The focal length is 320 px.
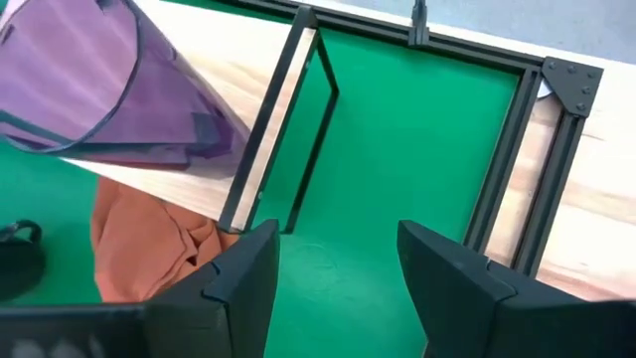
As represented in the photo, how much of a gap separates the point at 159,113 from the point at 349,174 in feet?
0.942

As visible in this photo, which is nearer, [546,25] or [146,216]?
[146,216]

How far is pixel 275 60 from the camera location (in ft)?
0.968

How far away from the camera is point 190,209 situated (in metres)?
0.297

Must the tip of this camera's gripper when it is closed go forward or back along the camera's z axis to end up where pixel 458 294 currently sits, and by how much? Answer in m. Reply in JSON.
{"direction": "back", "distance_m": 0.035}

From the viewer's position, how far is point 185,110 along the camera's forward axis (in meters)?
0.189

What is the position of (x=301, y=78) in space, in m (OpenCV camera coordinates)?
(-0.014, -0.090, 0.288)

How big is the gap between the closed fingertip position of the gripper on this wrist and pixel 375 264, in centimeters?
30.7

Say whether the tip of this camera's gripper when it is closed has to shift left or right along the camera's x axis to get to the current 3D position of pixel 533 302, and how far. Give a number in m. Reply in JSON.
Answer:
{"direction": "right", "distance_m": 0.030}

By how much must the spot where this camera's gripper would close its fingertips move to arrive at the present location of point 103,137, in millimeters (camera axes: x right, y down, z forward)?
(-108, -37, 36)

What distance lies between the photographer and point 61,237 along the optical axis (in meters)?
0.494

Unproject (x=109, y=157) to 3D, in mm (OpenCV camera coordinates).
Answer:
(-108, -11, 166)

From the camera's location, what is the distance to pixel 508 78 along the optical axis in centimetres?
40.5

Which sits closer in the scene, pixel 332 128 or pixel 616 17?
pixel 332 128

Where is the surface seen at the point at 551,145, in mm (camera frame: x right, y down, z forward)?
(276, -40, 378)

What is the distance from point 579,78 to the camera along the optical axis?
1.203 feet

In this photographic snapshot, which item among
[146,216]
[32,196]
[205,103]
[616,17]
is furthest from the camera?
[616,17]

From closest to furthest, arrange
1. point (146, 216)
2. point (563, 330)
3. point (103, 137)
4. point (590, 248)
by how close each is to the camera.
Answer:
point (563, 330)
point (103, 137)
point (590, 248)
point (146, 216)

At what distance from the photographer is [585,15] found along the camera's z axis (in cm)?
111.9

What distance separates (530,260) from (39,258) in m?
0.670

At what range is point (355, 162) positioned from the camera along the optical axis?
42.5 cm

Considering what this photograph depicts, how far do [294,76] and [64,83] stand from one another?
16.2 cm

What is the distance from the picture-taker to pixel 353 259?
1.326ft

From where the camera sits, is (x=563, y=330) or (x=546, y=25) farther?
(x=546, y=25)

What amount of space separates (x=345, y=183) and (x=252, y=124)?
0.571 ft

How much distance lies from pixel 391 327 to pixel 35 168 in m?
0.605

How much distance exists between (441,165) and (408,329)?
0.201 metres
